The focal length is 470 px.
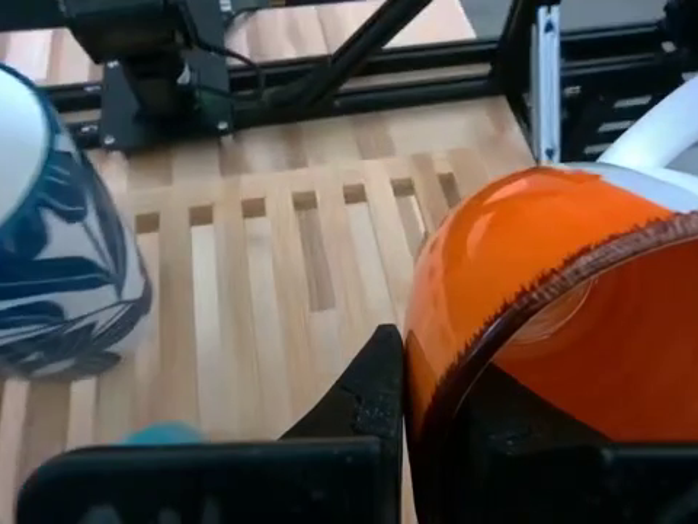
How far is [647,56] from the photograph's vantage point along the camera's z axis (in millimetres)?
488

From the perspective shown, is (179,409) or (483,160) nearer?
(179,409)

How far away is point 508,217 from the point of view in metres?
0.09

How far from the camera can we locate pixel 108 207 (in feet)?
0.53

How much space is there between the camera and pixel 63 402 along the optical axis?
366mm

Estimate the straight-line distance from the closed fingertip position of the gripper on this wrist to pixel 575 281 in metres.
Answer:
0.05

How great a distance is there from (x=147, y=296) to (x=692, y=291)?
0.20 metres

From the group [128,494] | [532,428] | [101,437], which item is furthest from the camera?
[101,437]

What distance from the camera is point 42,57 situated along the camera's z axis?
539mm

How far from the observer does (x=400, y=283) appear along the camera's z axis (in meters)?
0.42

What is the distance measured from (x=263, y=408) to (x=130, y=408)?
0.334 ft

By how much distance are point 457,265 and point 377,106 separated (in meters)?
0.45

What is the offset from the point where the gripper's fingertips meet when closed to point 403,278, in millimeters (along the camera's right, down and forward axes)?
(34, -5, 311)

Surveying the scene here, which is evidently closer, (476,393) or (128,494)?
(128,494)

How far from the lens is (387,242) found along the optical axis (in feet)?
1.44

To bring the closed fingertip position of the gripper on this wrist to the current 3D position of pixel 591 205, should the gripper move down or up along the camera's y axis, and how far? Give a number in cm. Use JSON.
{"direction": "up", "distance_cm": 3.0}

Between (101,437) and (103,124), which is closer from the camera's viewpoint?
(101,437)

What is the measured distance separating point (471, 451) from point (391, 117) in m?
0.48

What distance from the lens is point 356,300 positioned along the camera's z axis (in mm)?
410

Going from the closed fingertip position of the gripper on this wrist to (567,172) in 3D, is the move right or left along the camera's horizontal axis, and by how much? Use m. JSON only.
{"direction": "right", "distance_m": 0.031}

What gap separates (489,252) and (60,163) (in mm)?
116

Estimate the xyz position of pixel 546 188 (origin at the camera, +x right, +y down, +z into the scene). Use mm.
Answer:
(39, -15, 92)

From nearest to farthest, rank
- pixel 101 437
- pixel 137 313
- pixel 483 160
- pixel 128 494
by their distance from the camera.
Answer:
pixel 128 494 < pixel 137 313 < pixel 101 437 < pixel 483 160

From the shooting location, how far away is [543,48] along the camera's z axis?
1.387 ft

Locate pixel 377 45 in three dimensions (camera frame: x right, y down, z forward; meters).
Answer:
(0.025, -0.185, 0.403)

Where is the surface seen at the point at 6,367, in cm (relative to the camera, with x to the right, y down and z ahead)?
(-11.1, 3.4, 15.7)

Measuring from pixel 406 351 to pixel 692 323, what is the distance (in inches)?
3.34
